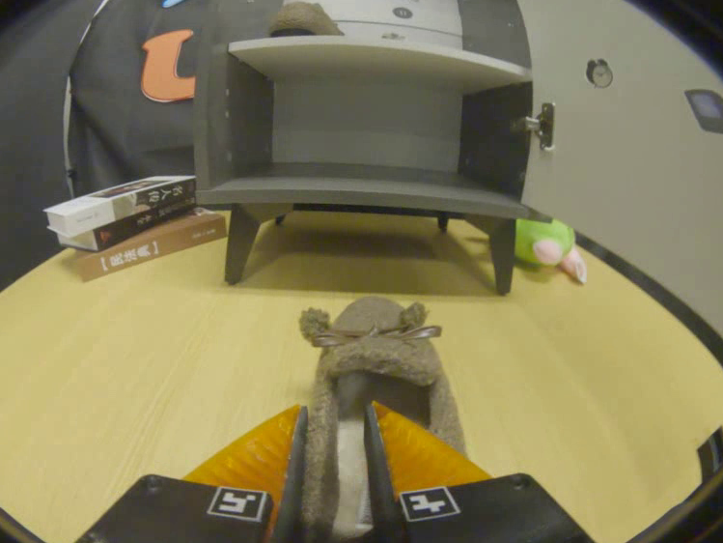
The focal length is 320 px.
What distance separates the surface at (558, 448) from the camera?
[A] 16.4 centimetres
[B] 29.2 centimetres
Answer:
[A]
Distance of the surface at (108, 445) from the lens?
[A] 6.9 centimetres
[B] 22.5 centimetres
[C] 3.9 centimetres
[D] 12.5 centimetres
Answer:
[D]
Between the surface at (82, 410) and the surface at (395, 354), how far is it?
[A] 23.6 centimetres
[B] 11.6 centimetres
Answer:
[A]
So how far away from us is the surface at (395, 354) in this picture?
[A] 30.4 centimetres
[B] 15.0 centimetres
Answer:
[B]
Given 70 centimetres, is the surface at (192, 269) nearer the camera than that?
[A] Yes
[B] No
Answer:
[A]
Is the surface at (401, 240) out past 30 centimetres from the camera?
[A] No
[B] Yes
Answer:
[B]
